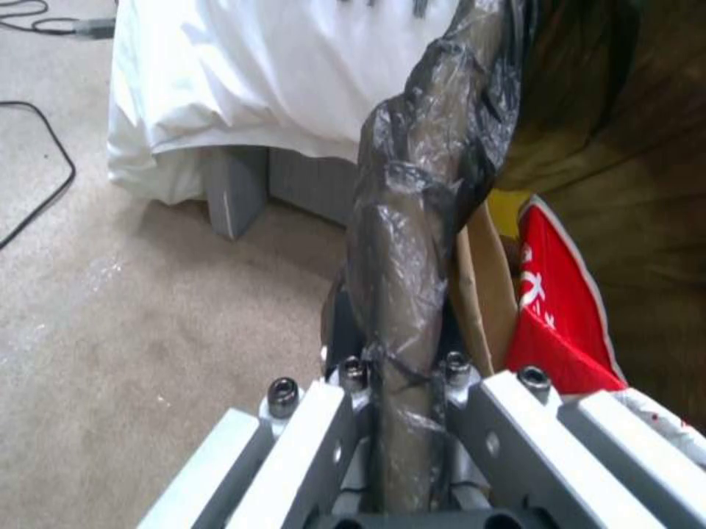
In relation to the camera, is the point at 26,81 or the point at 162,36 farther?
the point at 26,81

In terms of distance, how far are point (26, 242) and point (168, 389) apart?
335mm

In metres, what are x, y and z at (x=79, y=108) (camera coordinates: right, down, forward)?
(-0.617, -0.264, 0.811)

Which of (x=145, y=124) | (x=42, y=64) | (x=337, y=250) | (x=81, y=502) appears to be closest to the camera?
(x=81, y=502)

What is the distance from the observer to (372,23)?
37.9 centimetres

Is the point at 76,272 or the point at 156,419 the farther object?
the point at 76,272

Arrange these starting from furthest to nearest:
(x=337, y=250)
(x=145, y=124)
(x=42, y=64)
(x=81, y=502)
1. (x=42, y=64)
2. (x=337, y=250)
3. (x=145, y=124)
4. (x=81, y=502)

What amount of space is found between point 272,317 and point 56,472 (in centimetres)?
28.4

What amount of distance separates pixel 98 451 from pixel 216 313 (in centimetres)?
19.2

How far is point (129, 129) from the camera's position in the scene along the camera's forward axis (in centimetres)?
51.7

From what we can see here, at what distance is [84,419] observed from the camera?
0.432 meters

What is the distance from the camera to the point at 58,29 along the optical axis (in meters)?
1.025

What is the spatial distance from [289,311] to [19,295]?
0.385 m

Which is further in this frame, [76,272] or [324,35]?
[76,272]

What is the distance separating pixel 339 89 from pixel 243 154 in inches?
10.69

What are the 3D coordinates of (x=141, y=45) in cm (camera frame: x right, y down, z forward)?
(-28.3, -22.1, 48.3)

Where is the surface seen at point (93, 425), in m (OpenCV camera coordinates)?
(-0.310, 0.147, 0.429)

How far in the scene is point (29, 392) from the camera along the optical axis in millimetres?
441

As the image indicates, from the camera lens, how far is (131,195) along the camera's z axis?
2.227ft

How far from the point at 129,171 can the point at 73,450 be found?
0.324m

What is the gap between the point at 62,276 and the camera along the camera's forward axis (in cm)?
54.7

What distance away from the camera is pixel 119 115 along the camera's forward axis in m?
0.520

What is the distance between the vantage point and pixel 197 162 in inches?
23.85
